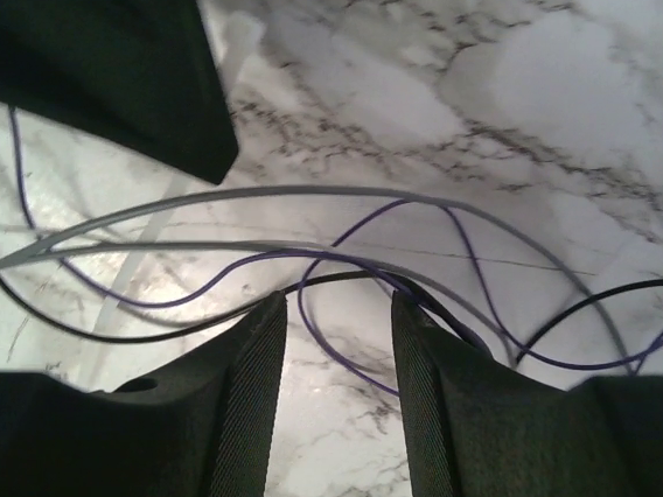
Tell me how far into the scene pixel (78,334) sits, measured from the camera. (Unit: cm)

18.7 cm

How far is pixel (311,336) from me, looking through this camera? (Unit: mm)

189 mm

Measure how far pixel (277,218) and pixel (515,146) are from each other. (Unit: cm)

9.4 cm

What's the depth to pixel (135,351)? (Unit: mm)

189 mm

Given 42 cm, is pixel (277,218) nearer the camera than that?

Yes

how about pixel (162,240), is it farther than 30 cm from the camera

No

